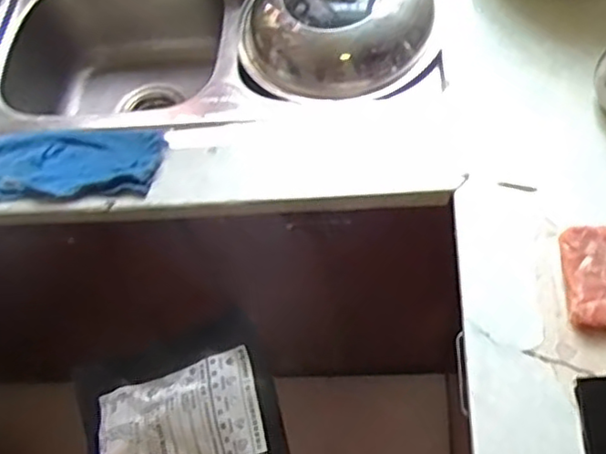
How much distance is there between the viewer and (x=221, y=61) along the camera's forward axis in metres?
0.971

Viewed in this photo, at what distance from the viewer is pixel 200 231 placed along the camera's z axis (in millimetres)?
1208

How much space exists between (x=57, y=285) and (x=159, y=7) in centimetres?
51.9

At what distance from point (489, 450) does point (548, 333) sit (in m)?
0.136

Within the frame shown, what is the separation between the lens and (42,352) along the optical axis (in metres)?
1.419

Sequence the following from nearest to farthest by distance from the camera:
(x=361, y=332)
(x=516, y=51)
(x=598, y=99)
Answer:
(x=598, y=99)
(x=516, y=51)
(x=361, y=332)

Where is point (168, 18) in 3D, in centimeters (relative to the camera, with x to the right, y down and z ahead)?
(-22.3, -34.7, 112.8)

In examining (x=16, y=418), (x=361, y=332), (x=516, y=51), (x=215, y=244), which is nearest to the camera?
(x=516, y=51)

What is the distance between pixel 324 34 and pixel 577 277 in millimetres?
492

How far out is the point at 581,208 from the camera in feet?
2.401

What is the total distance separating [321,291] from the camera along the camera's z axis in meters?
1.314

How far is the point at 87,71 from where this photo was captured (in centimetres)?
114.3

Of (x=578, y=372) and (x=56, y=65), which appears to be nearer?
(x=578, y=372)

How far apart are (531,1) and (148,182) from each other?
0.596 m

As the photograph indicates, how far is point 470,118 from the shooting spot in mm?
828

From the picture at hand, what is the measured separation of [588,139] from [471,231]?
7.91 inches

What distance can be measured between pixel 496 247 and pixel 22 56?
791mm

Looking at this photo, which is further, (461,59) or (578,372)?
(461,59)

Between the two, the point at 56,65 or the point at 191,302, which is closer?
the point at 56,65

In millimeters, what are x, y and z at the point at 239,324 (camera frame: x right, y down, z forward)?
(-131, 203, 1383)

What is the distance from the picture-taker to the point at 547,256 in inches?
27.76

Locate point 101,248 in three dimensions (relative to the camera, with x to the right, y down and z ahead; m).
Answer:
(-0.344, 0.037, 1.165)

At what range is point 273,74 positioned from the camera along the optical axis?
96.0 cm
